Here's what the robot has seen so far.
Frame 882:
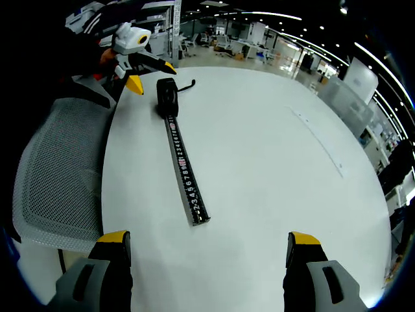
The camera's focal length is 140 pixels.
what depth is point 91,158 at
216 mm

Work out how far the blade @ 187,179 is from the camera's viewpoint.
210 mm

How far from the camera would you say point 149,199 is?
196 mm

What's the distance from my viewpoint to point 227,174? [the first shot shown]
236 mm

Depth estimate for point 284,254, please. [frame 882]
166 mm

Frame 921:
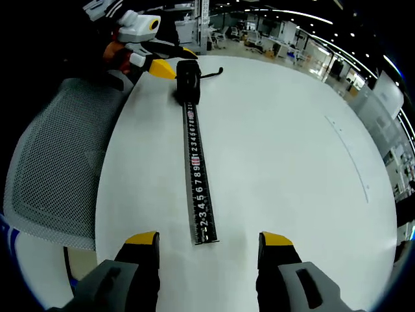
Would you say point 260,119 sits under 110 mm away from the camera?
no

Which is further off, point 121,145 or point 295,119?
point 295,119

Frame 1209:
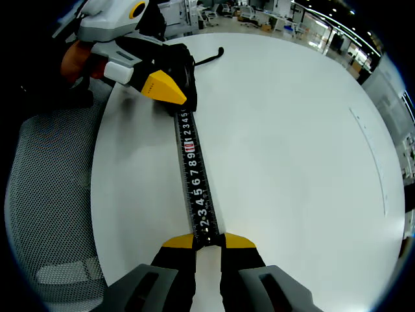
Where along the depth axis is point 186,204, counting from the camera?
139 mm

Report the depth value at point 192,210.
114 mm

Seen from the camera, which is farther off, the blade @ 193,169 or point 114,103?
point 114,103

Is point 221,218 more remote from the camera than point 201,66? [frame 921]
no

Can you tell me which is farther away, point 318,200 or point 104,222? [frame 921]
point 318,200

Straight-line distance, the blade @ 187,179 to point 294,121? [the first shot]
381 mm

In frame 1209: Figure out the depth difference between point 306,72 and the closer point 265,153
71 mm

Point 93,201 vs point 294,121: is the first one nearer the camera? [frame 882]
yes

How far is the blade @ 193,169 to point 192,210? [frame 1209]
38 mm

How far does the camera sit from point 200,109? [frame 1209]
180 mm

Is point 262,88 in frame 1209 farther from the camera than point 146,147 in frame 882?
no

